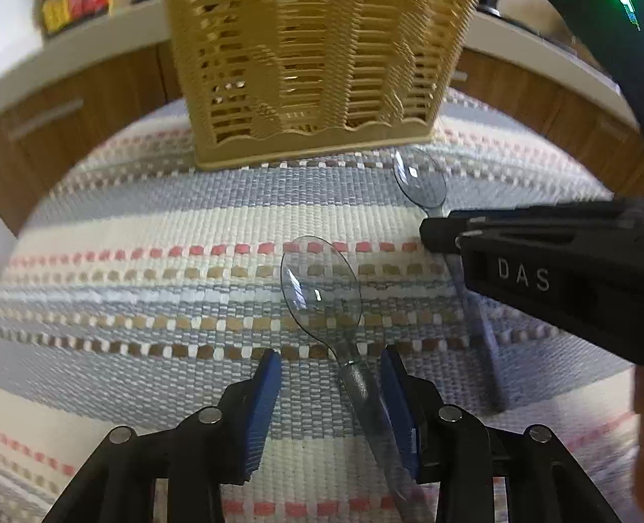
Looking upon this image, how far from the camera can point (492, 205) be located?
0.629ft

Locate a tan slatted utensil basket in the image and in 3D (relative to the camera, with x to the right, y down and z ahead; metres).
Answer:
[313, 53], at (-0.006, -0.116, 0.144)

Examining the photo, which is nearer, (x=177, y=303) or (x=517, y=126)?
(x=177, y=303)

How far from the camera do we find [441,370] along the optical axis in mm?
129

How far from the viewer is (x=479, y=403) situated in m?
0.120

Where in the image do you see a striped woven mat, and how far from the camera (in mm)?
(181, 228), 168 mm

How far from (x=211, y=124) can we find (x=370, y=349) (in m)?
0.158

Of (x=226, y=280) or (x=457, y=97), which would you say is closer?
(x=226, y=280)

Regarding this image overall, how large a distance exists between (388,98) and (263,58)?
8.7 cm

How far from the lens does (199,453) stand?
0.200 feet

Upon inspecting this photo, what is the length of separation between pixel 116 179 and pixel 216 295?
14.2 cm

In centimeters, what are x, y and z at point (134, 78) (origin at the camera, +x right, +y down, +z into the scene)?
(-21.1, -20.9, 25.6)

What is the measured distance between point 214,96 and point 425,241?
0.480ft

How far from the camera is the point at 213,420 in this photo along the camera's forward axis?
0.242 feet

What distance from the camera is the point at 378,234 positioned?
0.171m

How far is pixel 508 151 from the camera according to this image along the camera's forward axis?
23.5cm

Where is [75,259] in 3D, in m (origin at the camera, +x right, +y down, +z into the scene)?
(-0.160, -0.004, 0.154)

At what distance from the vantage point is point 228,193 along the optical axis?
0.606ft

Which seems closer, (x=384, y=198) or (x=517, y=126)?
(x=384, y=198)
